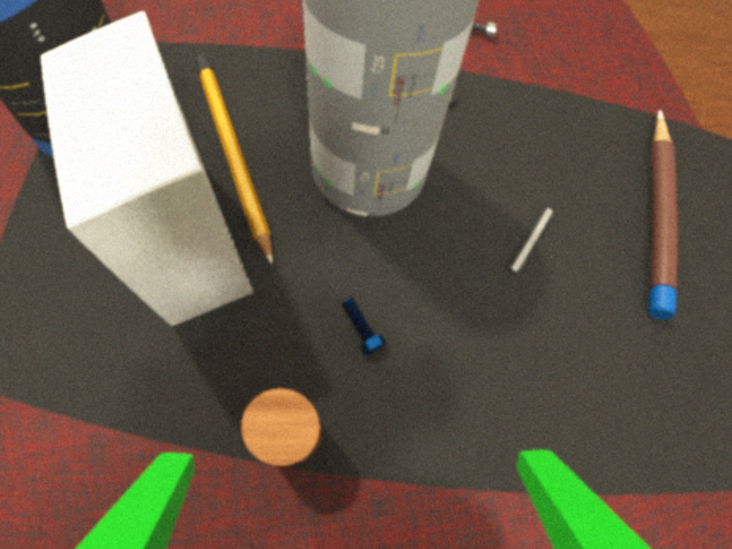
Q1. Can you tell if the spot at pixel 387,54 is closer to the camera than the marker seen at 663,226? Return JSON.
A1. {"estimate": true}

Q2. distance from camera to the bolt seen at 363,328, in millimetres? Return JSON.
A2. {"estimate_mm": 205}

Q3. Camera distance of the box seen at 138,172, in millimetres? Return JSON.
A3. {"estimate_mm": 120}

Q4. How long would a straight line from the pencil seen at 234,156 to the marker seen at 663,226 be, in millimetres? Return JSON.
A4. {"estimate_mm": 212}

